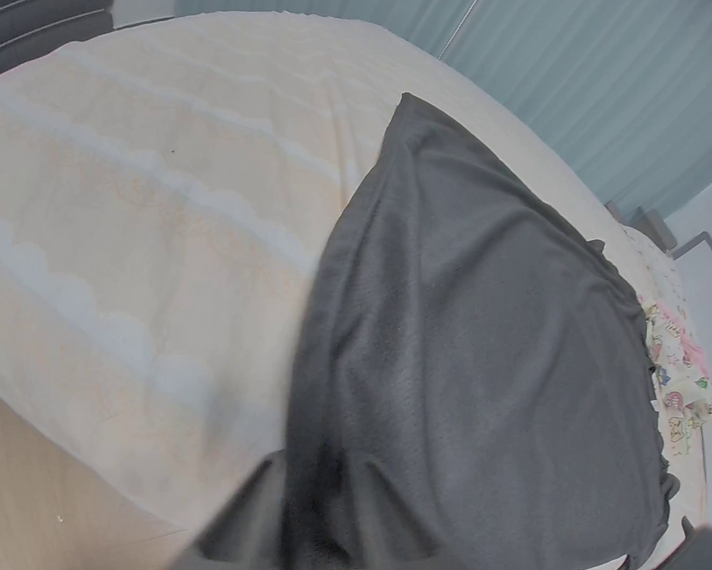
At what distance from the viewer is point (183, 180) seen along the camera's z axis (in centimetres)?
12.2

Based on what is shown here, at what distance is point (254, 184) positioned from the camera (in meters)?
0.14

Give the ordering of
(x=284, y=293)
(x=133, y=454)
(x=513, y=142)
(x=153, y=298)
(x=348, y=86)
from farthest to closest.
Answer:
(x=513, y=142), (x=348, y=86), (x=284, y=293), (x=153, y=298), (x=133, y=454)

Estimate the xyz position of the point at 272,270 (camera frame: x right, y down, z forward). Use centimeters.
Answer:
(-3.6, -0.7, 11.9)

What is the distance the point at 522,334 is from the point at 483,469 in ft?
0.32

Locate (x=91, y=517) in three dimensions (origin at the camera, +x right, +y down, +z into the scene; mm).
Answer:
(-96, 85, 53)

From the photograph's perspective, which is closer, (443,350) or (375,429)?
(375,429)

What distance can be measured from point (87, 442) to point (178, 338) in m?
0.05

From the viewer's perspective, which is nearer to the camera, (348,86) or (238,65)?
(238,65)

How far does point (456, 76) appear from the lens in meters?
0.88

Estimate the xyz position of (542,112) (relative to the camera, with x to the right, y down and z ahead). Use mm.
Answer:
(992, -911, 1225)

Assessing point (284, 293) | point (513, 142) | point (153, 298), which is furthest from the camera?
point (513, 142)

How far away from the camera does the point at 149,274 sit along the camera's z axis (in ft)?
0.30

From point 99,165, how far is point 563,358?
332mm

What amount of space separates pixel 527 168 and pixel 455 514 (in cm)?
57.8

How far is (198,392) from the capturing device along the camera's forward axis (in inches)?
3.21

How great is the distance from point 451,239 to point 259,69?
0.25m

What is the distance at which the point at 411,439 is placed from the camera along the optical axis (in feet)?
0.33

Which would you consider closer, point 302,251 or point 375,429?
point 375,429

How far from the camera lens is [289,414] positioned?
0.09 m

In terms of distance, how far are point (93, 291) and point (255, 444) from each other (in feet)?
0.27

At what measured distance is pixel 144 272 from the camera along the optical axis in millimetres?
91

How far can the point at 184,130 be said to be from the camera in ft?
0.47
